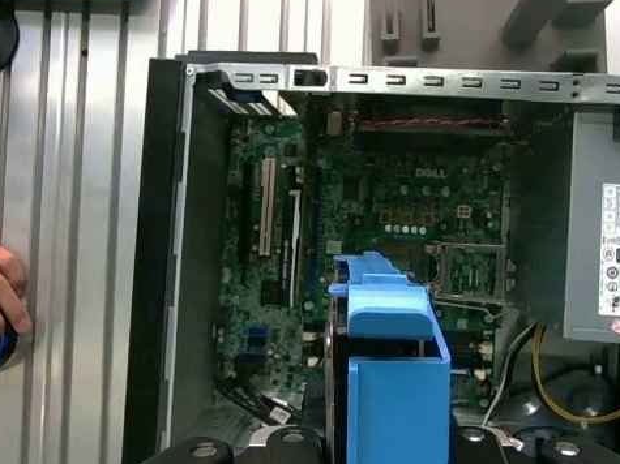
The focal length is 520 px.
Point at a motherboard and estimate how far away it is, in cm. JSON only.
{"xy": [312, 196], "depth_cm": 42.3}
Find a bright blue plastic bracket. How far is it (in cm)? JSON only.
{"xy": [400, 395], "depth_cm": 10.8}
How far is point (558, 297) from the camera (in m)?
0.32
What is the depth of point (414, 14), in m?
0.47
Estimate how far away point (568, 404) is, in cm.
44.1
